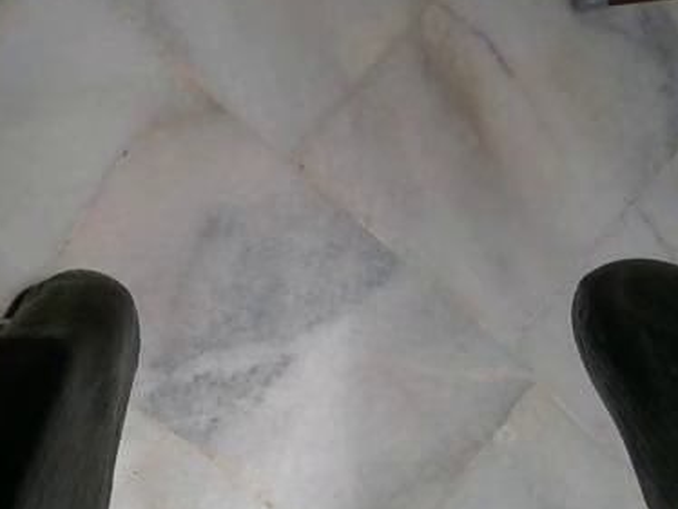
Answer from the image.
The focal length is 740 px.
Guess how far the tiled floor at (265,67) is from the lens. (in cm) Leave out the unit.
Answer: 62.6
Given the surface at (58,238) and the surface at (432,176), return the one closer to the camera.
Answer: surface at (58,238)
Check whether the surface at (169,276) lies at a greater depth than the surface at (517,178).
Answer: No
